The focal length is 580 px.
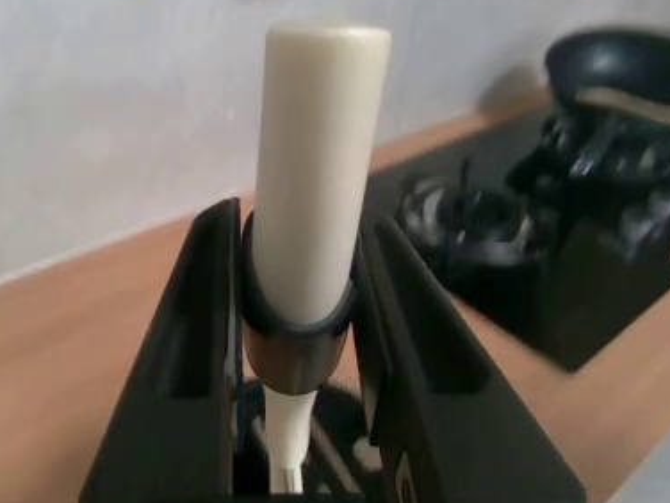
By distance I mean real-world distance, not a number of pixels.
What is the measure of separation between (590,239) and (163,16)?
630mm

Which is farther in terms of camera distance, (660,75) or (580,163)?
(660,75)

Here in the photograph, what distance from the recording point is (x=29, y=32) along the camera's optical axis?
522mm

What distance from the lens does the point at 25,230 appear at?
24.68 inches

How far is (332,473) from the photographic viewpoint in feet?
0.972

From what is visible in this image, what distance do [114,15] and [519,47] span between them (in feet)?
2.783

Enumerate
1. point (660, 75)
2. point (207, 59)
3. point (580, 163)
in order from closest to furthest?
1. point (207, 59)
2. point (580, 163)
3. point (660, 75)

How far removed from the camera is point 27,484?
439 millimetres

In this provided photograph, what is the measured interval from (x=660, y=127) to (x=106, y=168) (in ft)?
2.585

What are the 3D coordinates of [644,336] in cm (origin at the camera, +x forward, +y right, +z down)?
(70.9, 34.5, 9.6)

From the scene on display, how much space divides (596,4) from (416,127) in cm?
57.1

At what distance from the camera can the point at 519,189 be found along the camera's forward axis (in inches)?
35.97

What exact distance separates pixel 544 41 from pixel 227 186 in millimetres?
782

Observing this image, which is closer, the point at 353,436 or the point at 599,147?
the point at 353,436

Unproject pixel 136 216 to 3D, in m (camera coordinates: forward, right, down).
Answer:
(0.733, -0.262, -0.046)

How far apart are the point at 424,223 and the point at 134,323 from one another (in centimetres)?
41.0

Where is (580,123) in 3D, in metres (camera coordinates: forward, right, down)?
(0.982, 0.384, -0.203)

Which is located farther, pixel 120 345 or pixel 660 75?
pixel 660 75

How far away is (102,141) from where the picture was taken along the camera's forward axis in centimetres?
64.2

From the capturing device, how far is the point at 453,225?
0.804m

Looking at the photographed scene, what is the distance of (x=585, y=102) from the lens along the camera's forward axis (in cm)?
97.0

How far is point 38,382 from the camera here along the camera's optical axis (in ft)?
1.707

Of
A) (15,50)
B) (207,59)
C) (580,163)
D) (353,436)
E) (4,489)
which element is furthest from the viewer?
(580,163)
